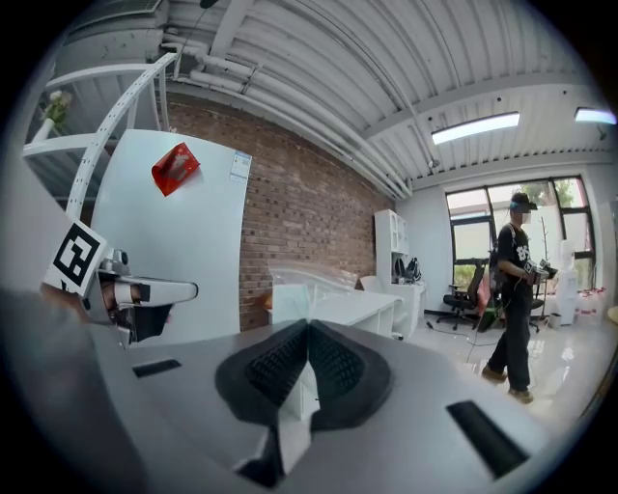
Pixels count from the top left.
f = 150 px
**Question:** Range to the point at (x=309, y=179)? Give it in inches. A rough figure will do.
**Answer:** Approximately 58in.

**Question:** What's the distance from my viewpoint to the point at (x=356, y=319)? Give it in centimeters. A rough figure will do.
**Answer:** Estimated at 89cm.

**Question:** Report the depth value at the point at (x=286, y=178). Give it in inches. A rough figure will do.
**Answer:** Its depth is about 51in.

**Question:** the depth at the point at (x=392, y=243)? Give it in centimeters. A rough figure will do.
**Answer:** Somewhere near 204cm.

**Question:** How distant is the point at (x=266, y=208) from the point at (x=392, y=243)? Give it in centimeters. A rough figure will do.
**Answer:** Straight line: 183cm.

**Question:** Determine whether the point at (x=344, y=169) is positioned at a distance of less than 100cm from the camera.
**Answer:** No

